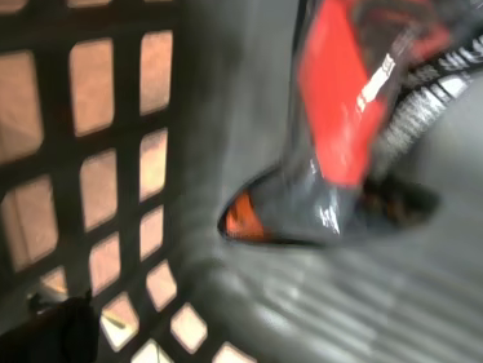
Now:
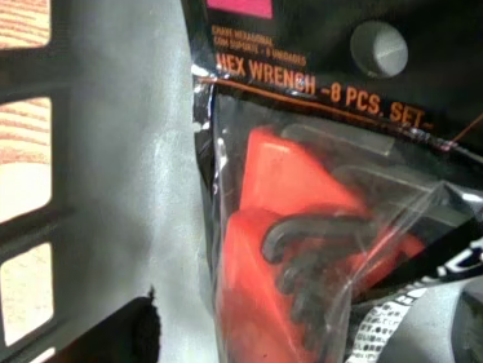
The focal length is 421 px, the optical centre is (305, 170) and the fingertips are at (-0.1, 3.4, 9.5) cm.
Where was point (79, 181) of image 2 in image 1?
out of view
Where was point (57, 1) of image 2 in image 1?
out of view
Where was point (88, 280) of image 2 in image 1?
[193, 89]
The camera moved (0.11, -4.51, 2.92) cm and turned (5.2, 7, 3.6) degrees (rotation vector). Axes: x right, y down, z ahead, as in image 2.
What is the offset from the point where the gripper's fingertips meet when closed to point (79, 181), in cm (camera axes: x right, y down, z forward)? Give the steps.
Same point in image 1: out of view, so can't triangulate
Estimated depth ≈ 10.1 cm
Right of the camera = (x - centre x) · depth / focal length = (79 - 305) · 10.1 / 421 = -5.4 cm
Down from the camera = (y - centre y) · depth / focal length = (181 - 170) · 10.1 / 421 = 0.3 cm
From the fingertips = (right, down, depth) - fingertips = (-5.4, 0.3, 10.1) - (-0.1, 3.4, 9.5) = (-5.3, -3.1, 0.6) cm
If I closed now, would that point be between the fingertips? no
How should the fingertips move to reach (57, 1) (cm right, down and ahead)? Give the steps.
Same point in image 1: out of view, so can't triangulate
Estimated depth ≈ 8.4 cm
Right of the camera = (x - centre x) · depth / focal length = (57 - 305) · 8.4 / 421 = -4.9 cm
Down from the camera = (y - centre y) · depth / focal length = (1 - 170) · 8.4 / 421 = -3.4 cm
From the fingertips = (right, down, depth) - fingertips = (-4.9, -3.4, 8.4) - (-0.1, 3.4, 9.5) = (-4.8, -6.8, -1.1) cm
If I closed now, would that point be between the fingertips? no
